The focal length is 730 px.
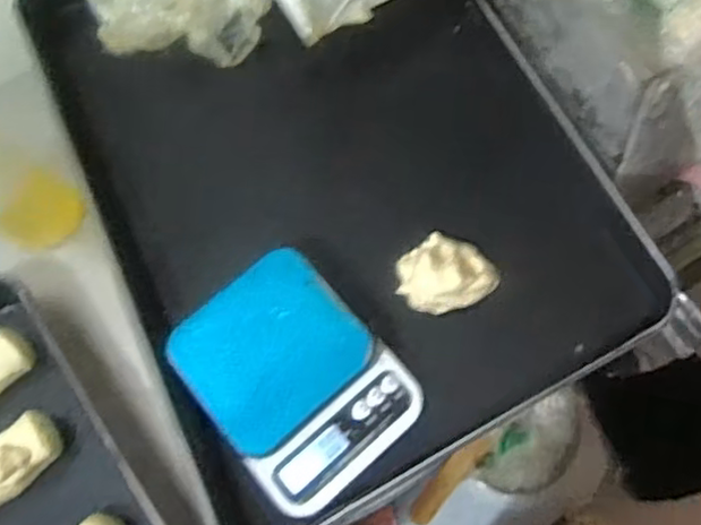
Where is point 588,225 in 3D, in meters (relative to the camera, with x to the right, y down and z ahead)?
(0.252, -0.038, 0.728)

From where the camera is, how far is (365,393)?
0.607 meters

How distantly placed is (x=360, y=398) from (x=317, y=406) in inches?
1.34

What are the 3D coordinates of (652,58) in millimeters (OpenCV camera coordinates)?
(211, -142, 465)

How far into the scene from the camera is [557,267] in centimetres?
74.3

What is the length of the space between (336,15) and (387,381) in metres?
0.294

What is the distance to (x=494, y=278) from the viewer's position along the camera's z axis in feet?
2.007

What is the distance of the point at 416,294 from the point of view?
61.7 cm

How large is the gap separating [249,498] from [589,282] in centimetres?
37.9

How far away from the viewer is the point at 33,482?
652 mm

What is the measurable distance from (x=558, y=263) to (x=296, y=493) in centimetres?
34.4

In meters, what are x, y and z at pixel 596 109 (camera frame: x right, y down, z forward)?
(0.207, -0.128, 0.571)

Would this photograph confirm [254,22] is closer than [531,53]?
No

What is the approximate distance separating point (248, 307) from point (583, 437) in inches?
19.18

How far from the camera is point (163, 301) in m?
0.678

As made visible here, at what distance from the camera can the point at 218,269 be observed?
0.722m

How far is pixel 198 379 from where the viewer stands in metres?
0.622

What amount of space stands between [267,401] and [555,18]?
38.3cm

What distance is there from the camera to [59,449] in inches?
25.97
